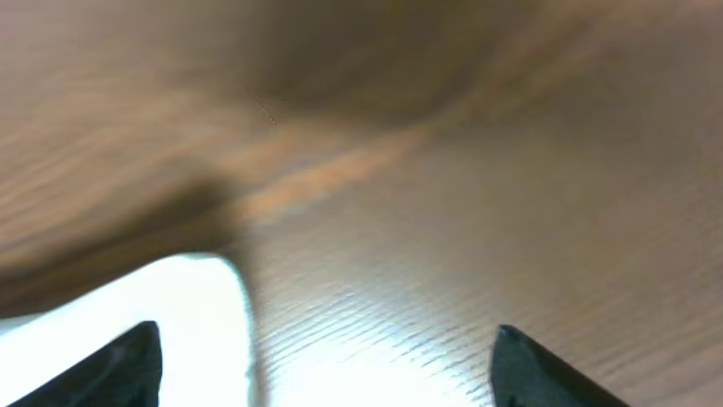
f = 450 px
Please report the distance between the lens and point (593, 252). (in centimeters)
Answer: 23.3
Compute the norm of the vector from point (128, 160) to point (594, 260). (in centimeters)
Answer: 24.6
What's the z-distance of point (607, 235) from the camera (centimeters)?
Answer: 23.3
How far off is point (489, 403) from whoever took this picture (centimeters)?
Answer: 23.3
